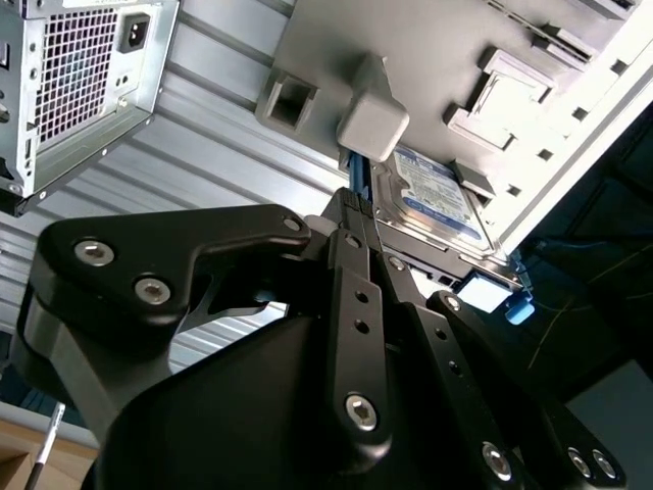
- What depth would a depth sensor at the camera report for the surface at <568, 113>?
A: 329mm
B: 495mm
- A
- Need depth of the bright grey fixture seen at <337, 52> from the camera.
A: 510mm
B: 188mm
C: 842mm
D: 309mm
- D
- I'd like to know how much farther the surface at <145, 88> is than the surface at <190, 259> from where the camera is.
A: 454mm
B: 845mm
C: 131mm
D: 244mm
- D
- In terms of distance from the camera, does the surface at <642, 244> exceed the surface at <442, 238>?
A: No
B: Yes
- B
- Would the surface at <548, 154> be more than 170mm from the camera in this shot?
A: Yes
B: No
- A
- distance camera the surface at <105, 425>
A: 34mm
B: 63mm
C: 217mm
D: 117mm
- B
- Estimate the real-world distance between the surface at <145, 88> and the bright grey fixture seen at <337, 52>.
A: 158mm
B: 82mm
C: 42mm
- A
